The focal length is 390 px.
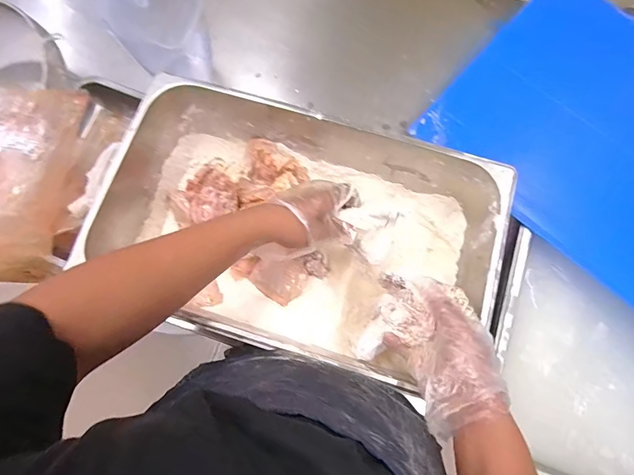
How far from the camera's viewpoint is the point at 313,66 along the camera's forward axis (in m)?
0.770

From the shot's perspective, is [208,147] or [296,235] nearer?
[296,235]

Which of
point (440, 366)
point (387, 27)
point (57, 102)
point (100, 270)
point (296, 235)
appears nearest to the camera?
point (100, 270)

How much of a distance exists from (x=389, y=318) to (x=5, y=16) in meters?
0.798

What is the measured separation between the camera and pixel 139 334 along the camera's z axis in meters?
0.392

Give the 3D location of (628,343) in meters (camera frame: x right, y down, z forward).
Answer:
(0.426, 0.145, 0.543)

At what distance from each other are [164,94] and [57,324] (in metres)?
0.366

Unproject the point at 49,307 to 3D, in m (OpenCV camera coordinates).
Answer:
(-0.219, 0.057, 0.313)

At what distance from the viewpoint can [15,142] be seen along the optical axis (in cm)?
56.6

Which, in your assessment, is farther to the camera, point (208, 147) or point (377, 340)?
point (208, 147)

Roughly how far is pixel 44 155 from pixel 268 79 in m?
0.390

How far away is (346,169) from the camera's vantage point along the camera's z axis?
654 mm

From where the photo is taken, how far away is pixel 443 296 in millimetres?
421

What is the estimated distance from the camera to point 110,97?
2.253ft

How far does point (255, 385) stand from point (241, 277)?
0.278m

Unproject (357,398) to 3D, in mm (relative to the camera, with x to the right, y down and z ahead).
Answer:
(34, 139, 337)

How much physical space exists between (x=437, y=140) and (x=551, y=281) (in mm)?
257

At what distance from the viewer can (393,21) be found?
35.02 inches

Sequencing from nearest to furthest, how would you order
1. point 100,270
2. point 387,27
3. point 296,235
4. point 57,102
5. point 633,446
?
point 100,270
point 296,235
point 633,446
point 57,102
point 387,27

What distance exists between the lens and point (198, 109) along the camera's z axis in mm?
608

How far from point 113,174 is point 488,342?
50.3 centimetres

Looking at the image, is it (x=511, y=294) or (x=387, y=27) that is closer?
(x=511, y=294)

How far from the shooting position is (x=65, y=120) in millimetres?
595
